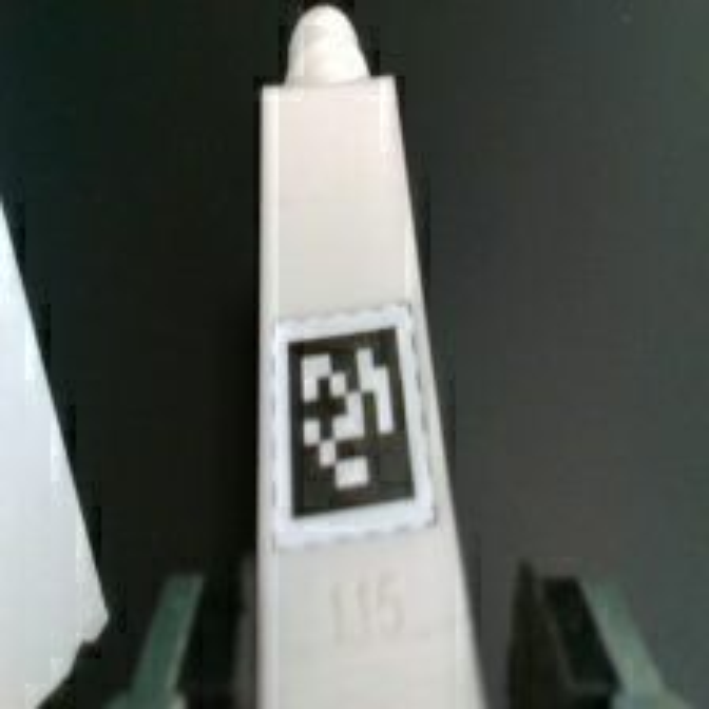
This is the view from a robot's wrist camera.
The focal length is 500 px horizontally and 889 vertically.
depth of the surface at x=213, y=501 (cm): 11.2
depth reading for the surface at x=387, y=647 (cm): 7.1
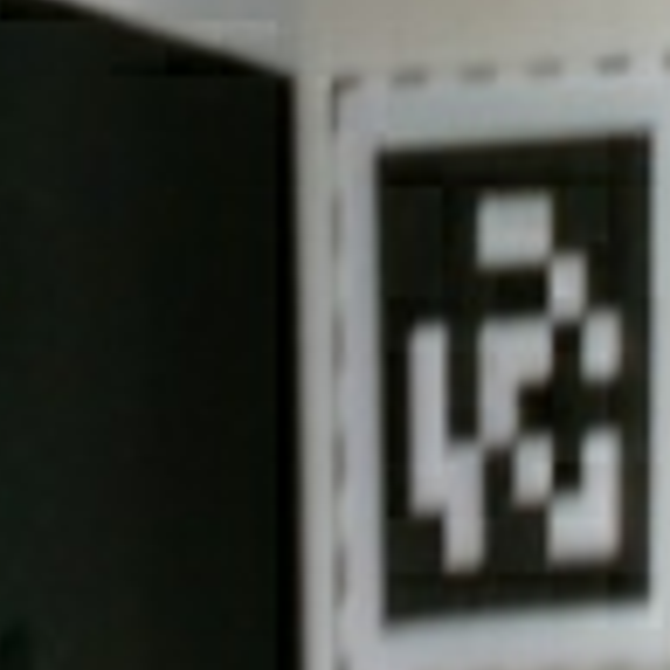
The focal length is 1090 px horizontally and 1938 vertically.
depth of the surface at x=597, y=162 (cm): 7.0
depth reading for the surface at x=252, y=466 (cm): 11.2
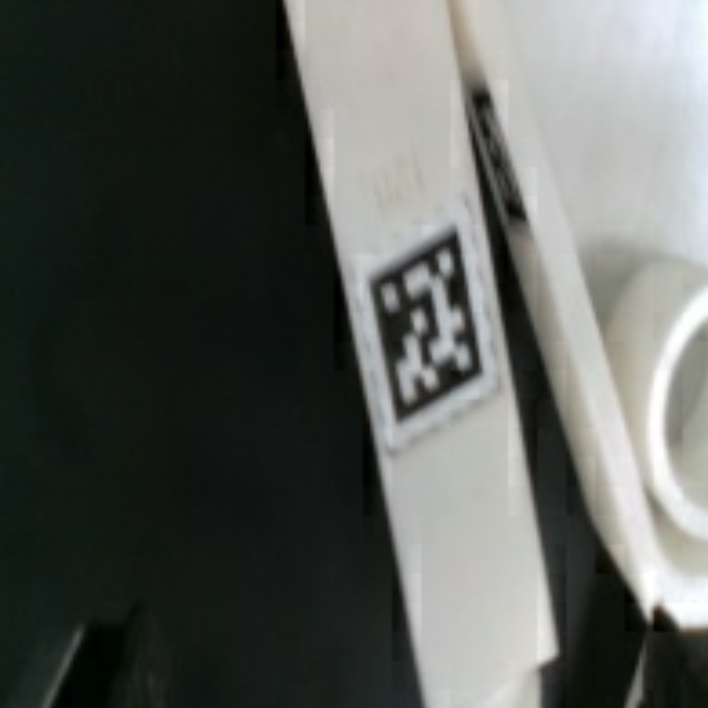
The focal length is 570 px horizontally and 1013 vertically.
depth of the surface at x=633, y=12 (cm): 14.3
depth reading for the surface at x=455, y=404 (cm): 12.4
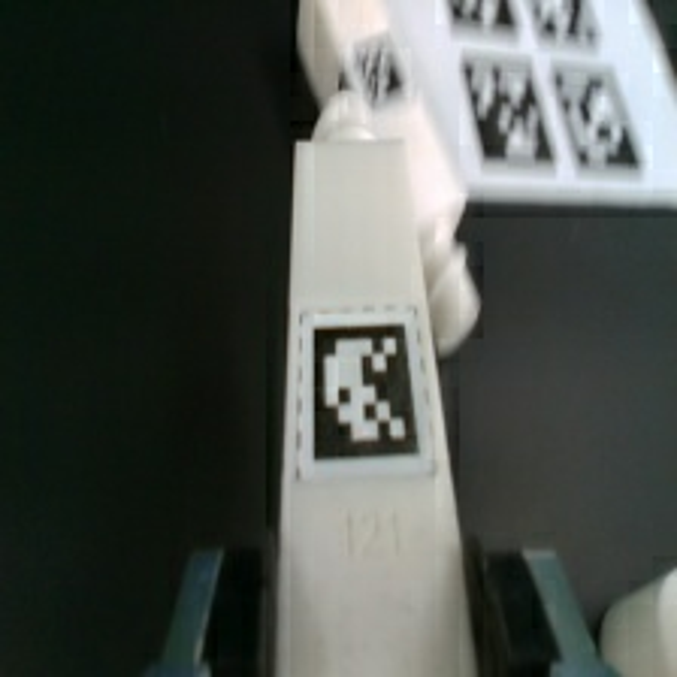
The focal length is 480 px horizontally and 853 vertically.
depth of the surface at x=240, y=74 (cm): 27.9
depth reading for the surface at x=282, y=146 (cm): 26.7
